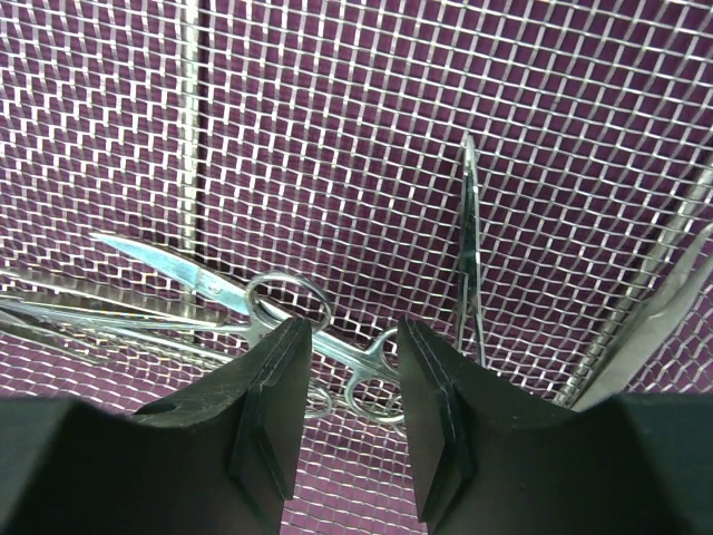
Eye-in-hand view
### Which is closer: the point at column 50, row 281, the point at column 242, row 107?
The point at column 242, row 107

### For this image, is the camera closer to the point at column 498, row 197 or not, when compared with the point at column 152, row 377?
Yes

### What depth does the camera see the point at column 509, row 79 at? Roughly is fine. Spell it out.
Twelve centimetres

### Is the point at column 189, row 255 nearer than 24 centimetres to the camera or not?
Yes

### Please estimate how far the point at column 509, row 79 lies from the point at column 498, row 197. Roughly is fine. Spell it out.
Three centimetres

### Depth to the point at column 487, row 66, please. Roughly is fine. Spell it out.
Twelve centimetres

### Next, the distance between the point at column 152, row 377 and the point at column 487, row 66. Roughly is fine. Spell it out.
Eighteen centimetres

